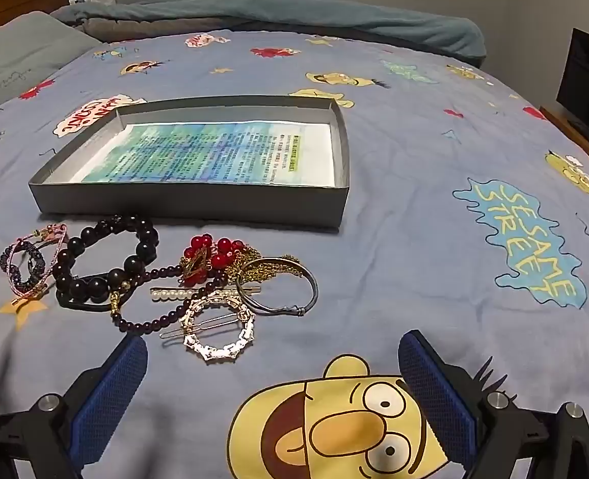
> Using depth, how far is the spot at (410, 223) from the spot at (189, 314), in centimeters? A rough figure will do.
About 18 cm.
> Find the depth of the spot at (401, 324). Measure in centimeters. A rough figure will do.
About 17 cm.
> How far into the scene is the spot at (332, 32), counting from the camera, in centimeters? A rough figure will do.
About 97 cm.
> From the camera's point of view, how much farther is the spot at (189, 314) than the spot at (79, 431), in centimeters? A rough figure will do.
About 11 cm.
> At what distance from the camera does the spot at (96, 97) appear, in centimeters? A rough figure will do.
About 48 cm.
> From where the camera stands, is the spot at (410, 223) or the spot at (67, 166) closer?
The spot at (410, 223).
